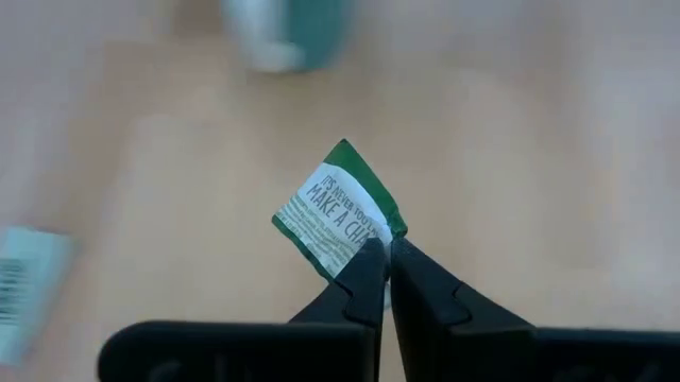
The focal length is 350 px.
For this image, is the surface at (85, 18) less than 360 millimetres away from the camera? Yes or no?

Yes

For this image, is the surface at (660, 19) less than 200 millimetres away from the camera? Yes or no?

No

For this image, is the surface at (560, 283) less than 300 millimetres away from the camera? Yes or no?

Yes

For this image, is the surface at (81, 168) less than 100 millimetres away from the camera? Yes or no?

No

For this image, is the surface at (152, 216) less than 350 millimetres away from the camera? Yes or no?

Yes

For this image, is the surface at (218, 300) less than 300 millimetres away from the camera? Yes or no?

Yes

